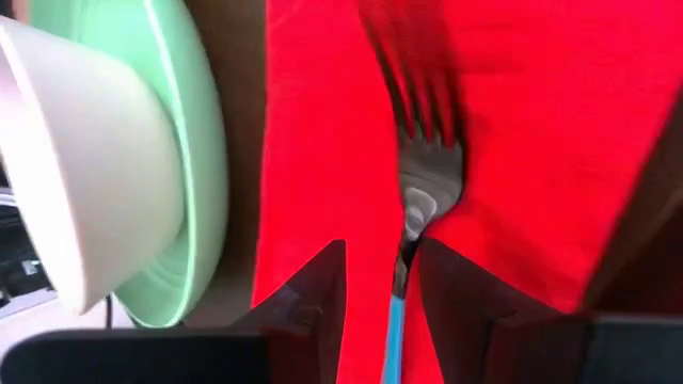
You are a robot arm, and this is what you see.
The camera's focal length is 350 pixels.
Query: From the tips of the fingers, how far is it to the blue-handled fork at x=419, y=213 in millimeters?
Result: About 18 mm.
